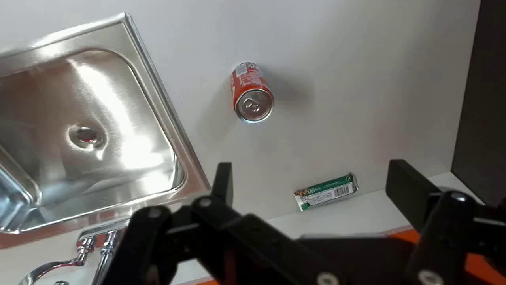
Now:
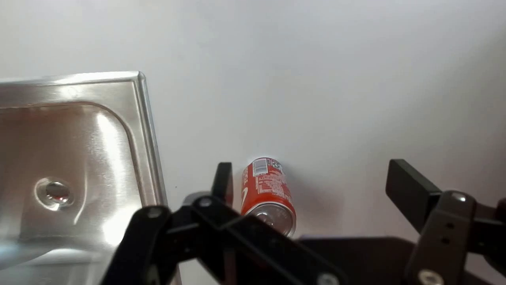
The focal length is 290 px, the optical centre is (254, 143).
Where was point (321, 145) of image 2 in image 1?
[285, 42]
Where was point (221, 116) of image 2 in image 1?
[200, 36]
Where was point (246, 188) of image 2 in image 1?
[233, 87]
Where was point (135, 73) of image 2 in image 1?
[122, 15]
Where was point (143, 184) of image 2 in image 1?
[155, 106]
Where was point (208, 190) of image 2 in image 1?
[206, 100]
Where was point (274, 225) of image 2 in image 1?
[259, 106]
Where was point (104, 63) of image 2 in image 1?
[94, 11]
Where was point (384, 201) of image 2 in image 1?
[345, 77]
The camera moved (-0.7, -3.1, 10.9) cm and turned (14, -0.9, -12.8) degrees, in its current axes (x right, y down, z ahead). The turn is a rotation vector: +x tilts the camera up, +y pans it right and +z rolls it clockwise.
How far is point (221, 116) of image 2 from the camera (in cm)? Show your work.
Match in image 1: (200, 36)
Lens distortion: small
Corrected for the turn = (200, 36) rotated by (-14, 0.9, 12.8) degrees = (224, 103)
Parallax in y = 103 − 116 = -13 px
Pixels from centre = 103 − 143 = -40 px
Depth = (focal length × move down − pixels from centre × move ahead) / parallax = (290 × (-3.1) − (-40) × 10.9) / (-13) = (-899 − (-436)) / (-13) = -463 / (-13) = 35.6 cm
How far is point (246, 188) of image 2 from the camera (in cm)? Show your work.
Match in image 1: (233, 87)
Lens distortion: small
Corrected for the turn = (233, 87) rotated by (-14, 0.9, 12.8) degrees = (243, 155)
Parallax in y = 155 − 188 = -33 px
Pixels from centre = 155 − 143 = 12 px
Depth = (focal length × move down − pixels from centre × move ahead) / parallax = (290 × (-3.1) − 12 × 10.9) / (-33) = (-899 − 130.8) / (-33) = -1029.8 / (-33) = 31.2 cm
